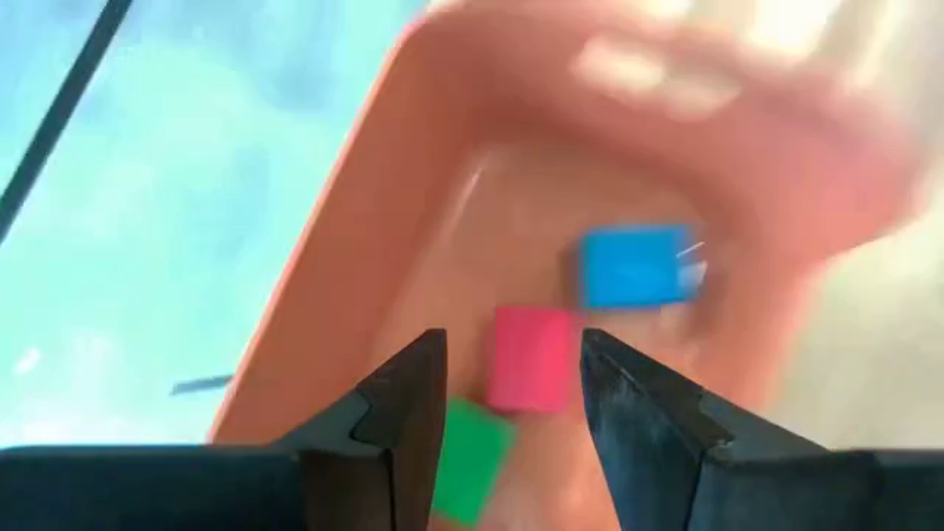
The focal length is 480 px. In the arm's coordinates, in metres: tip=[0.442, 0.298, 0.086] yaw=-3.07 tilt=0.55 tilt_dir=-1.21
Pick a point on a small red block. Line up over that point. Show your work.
Small red block: pixel (536, 338)
Where the gripper would land: (533, 353)
Error right in the picture ≈ 0.000 m
Error up in the picture ≈ 0.005 m
Picture right, in the arm's axes = (cos(yaw), sin(yaw)) = (cos(-3.07), sin(-3.07)) = (-0.997, -0.072)
Picture up, in the arm's axes = (-sin(yaw), cos(yaw)) = (0.072, -0.997)
Move = error right × picture right + error up × picture up = 0.000 × (-0.997, -0.072) + 0.005 × (0.072, -0.997) = (0.000, -0.005) m
Goal = tip + move = (0.442, 0.298) + (0.000, -0.005) = (0.442, 0.293) m
Distance to move = √(0.000² + (-0.005)²) = 0.005 m
Lined up already (within 0.02 m)? 0.005 < 0.02, so yes
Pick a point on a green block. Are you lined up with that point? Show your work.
Green block: pixel (480, 434)
Where the gripper would land: (533, 353)
Error right in the picture ≈ -0.020 m
Error up in the picture ≈ -0.028 m
Picture right, in the arm's axes = (cos(yaw), sin(yaw)) = (cos(-3.07), sin(-3.07)) = (-0.997, -0.072)
Picture up, in the arm's axes = (-sin(yaw), cos(yaw)) = (0.072, -0.997)
Move = error right × picture right + error up × picture up = -0.020 × (-0.997, -0.072) + (-0.028) × (0.072, -0.997) = (0.018, 0.029) m
Goal = tip + move = (0.442, 0.298) + (0.018, 0.029) = (0.460, 0.327) m
Distance to move = √(0.018² + 0.029²) = 0.034 m
Lined up (within 0.02 m)? 0.034 ≥ 0.02, so no
